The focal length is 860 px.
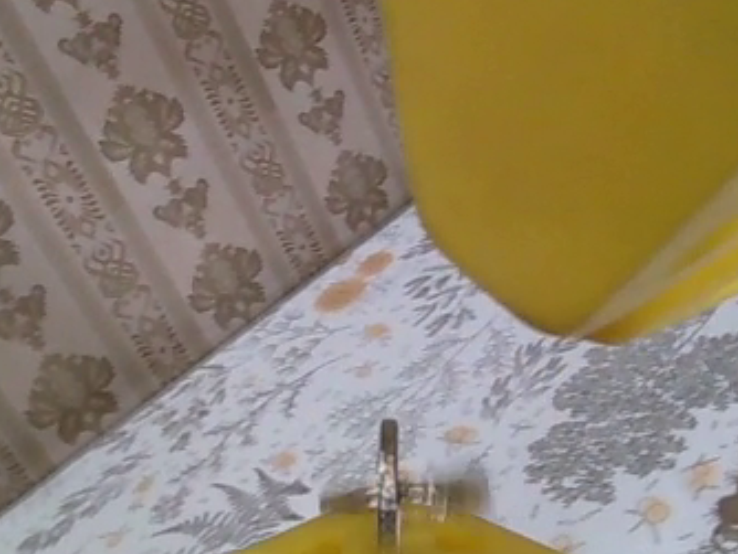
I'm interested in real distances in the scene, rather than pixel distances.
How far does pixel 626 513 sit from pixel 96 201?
408mm

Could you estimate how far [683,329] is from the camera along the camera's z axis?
0.475 m

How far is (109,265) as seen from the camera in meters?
0.621

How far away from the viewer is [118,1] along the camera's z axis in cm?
58.6

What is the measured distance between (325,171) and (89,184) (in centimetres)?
19.8

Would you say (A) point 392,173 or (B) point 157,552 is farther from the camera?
(A) point 392,173

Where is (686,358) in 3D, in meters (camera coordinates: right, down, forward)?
(0.168, 0.043, 0.456)

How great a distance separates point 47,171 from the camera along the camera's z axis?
58.2 centimetres

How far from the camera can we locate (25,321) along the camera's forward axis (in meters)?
0.594

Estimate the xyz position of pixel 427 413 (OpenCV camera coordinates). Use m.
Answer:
(0.033, 0.078, 0.497)

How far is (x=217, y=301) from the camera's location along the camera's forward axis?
0.679m

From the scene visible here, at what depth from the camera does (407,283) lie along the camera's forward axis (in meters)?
0.624

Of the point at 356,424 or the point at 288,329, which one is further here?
the point at 288,329

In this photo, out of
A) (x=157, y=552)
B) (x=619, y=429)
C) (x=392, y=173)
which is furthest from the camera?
(x=392, y=173)

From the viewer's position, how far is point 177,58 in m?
0.620

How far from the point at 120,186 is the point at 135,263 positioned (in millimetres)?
58

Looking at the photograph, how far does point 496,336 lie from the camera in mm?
533

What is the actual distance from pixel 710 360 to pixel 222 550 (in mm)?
277

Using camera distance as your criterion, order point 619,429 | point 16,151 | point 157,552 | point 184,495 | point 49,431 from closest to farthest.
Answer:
point 619,429
point 157,552
point 184,495
point 16,151
point 49,431

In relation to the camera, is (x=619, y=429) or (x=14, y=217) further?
(x=14, y=217)

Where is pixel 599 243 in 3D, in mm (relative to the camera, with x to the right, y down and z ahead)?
(13, -2, 48)

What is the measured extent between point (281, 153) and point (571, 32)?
2.156 ft

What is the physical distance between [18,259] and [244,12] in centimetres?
24.4
